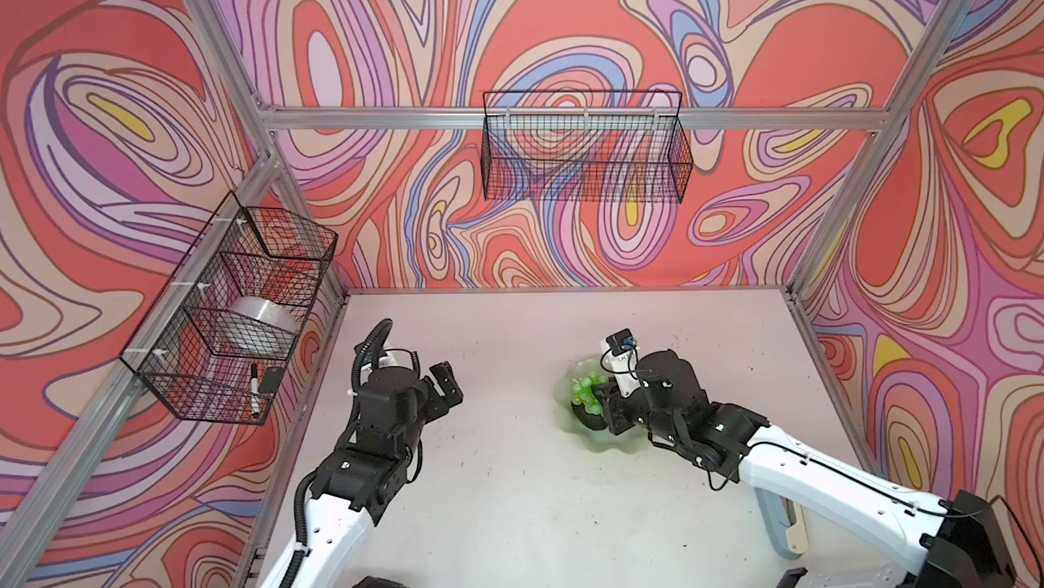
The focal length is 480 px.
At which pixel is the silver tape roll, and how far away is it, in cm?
(277, 321), 74.7 cm
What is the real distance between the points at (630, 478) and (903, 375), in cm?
57.1
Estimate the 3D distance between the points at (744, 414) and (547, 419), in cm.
47.9
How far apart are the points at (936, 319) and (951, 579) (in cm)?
59.4
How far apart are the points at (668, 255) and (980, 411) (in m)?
0.677
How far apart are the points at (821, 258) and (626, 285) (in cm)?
48.1
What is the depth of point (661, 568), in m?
0.831
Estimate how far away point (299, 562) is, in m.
0.453
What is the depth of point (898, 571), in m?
0.514
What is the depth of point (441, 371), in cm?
69.7
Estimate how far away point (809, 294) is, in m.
1.248
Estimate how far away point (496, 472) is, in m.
0.921
